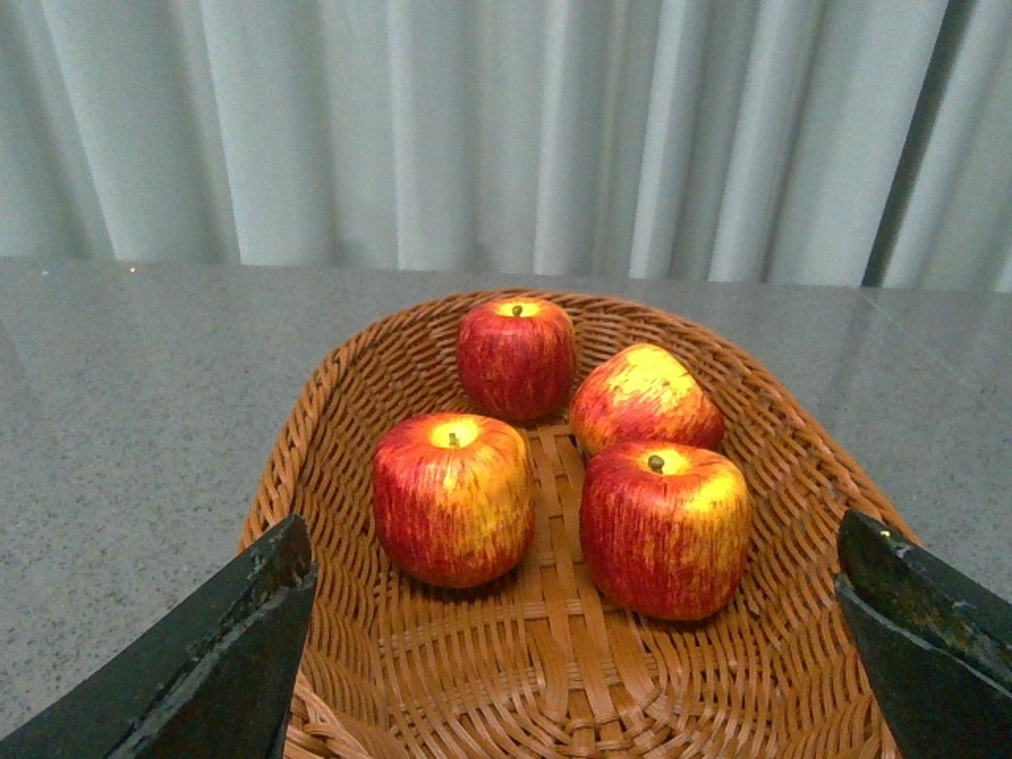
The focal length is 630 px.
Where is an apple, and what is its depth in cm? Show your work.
Position in the image: (666, 513)
Endpoints: (657, 616), (671, 445)
Span in the image = sqrt((671 - 657)^2 + (616 - 445)^2) = 172 px
True span: about 6.8 cm
Depth = focal length * true span / span in the image = 630 * 6.8 / 172 = 24.9 cm
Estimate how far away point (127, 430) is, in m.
0.391
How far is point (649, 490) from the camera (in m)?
0.233
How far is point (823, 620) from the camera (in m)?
0.229
